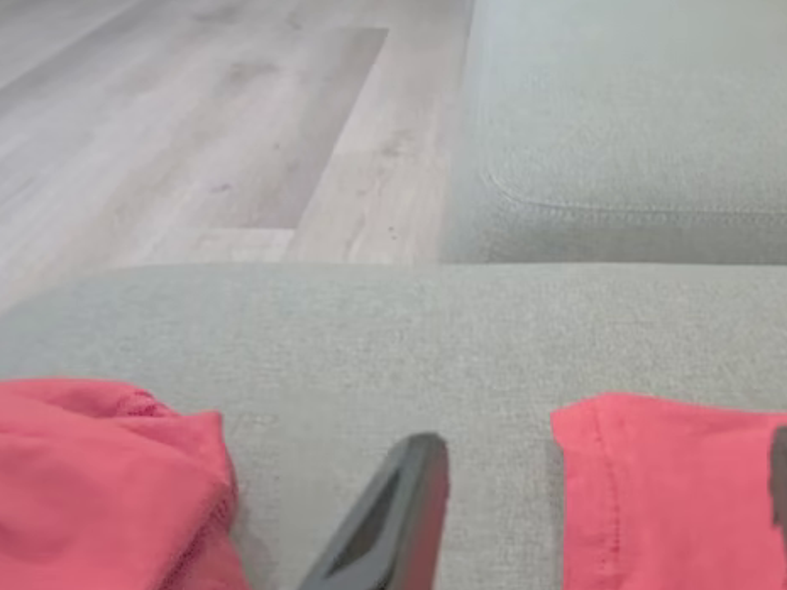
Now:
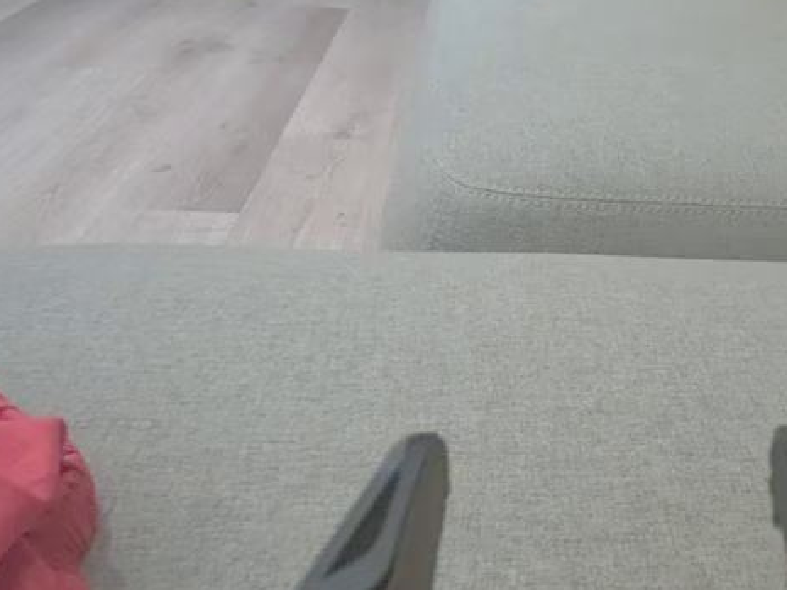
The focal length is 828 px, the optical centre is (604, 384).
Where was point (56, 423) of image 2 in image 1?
[215, 418]
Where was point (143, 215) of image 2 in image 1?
[205, 233]
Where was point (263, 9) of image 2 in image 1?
[307, 30]
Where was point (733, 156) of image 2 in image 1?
[771, 167]
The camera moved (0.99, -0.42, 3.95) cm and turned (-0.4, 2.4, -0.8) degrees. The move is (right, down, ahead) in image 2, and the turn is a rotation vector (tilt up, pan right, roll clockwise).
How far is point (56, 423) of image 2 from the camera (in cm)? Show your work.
Match in image 1: (215, 418)
Lens distortion: too large to triangulate
Depth ≈ 21.1 cm
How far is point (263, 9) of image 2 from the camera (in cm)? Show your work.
Match in image 1: (307, 30)
Lens distortion: small
Corrected for the turn = (307, 30) rotated by (0.4, -2.4, 0.8) degrees = (271, 13)
Parallax in x = 271 − 263 = 8 px, too small to triangulate
Depth ≈ 212.3 cm
